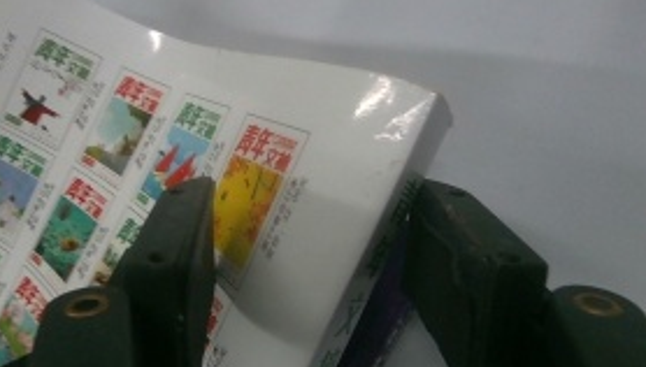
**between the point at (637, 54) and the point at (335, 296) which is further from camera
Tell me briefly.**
The point at (637, 54).

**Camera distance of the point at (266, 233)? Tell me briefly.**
9.8 cm from the camera.

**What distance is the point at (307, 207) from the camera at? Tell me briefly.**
Looks like 9.3 cm.

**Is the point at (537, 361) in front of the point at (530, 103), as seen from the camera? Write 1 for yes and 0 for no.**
1

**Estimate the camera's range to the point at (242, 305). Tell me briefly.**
About 10.0 cm from the camera.

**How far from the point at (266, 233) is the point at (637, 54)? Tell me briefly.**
About 9.9 cm apart.

